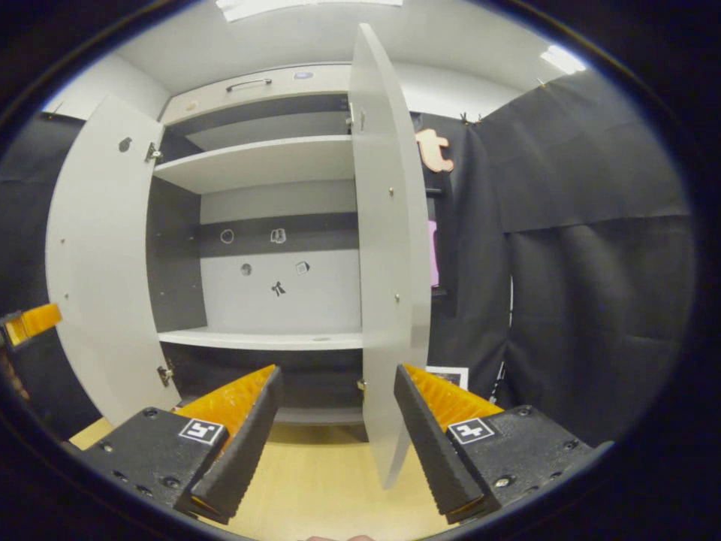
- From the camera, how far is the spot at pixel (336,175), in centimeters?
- 25.5 centimeters
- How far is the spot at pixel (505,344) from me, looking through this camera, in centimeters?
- 38.0 centimeters
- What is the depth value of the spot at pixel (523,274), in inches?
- 13.5 inches
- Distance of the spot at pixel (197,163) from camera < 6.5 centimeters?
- nope
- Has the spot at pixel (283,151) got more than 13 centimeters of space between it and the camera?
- yep
